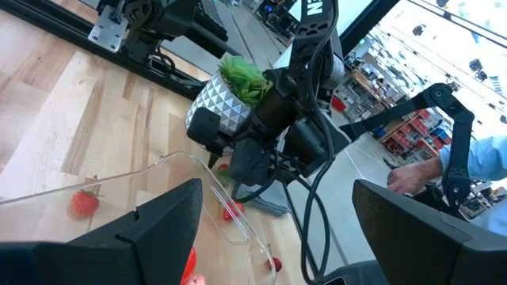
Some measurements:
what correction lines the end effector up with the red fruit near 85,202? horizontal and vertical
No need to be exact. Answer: 20 centimetres left, 10 centimetres down
